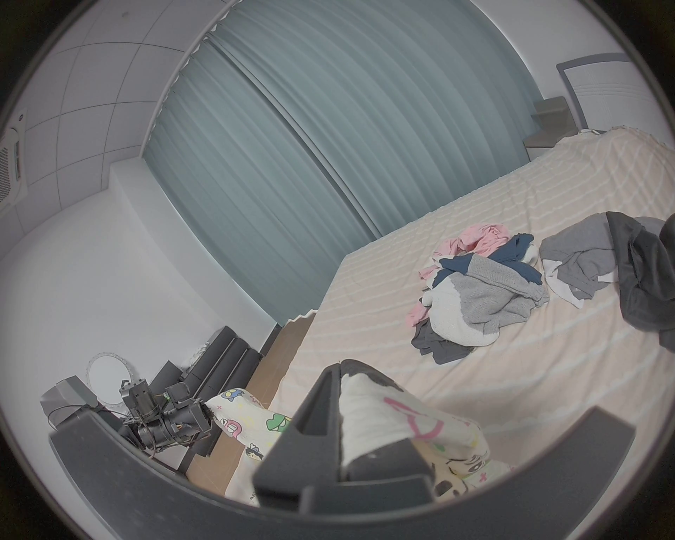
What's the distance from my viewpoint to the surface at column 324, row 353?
0.62 metres.
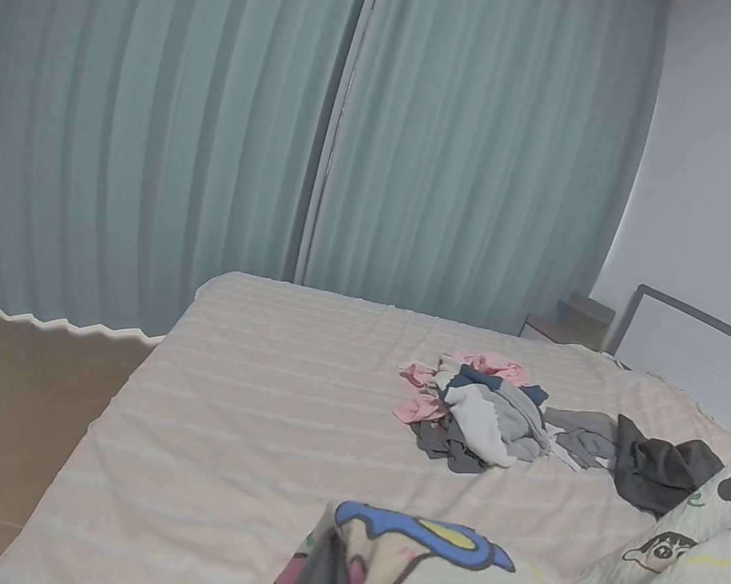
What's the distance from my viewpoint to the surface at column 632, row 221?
1.72 metres.
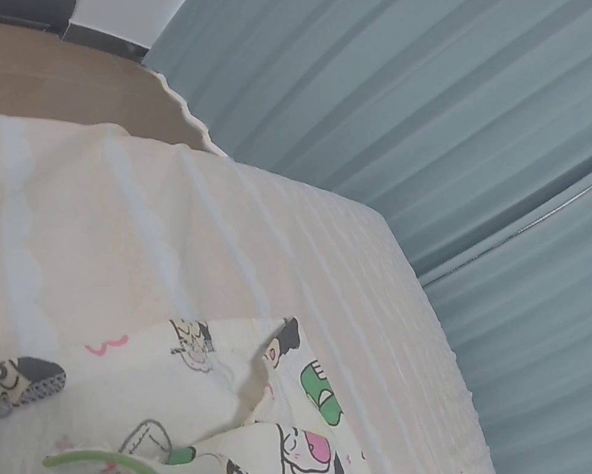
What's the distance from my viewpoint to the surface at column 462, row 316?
1.11 metres.
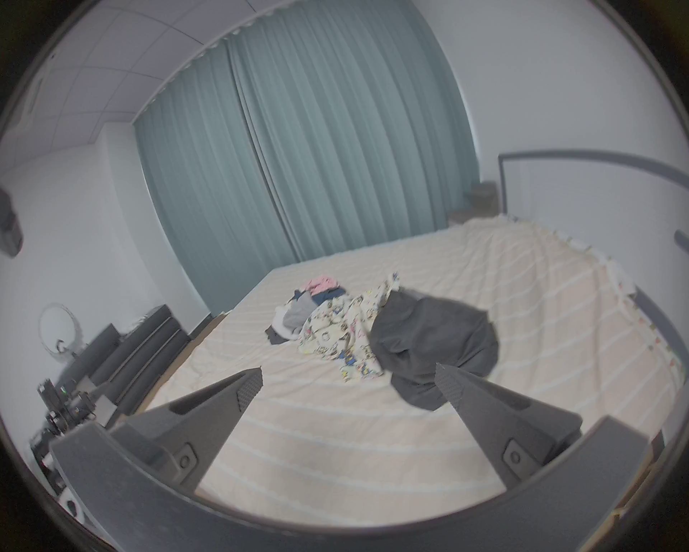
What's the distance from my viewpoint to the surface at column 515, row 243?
0.59 metres.
